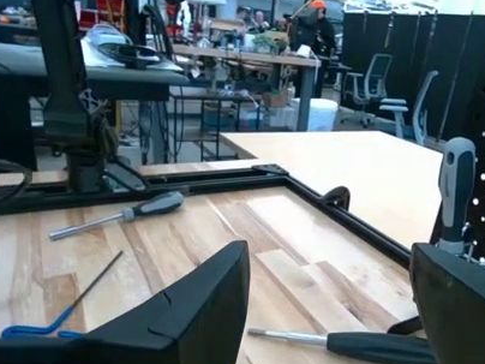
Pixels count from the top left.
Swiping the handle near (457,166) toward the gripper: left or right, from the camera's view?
left

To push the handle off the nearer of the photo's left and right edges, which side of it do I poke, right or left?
left

